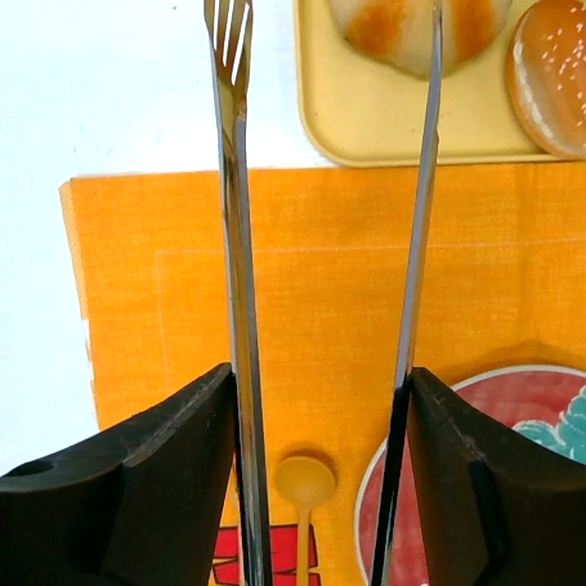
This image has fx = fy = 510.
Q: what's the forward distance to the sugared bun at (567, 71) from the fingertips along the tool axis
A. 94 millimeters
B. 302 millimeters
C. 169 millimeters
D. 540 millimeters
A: C. 169 millimeters
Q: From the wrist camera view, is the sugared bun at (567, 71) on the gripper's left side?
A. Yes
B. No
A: B. No
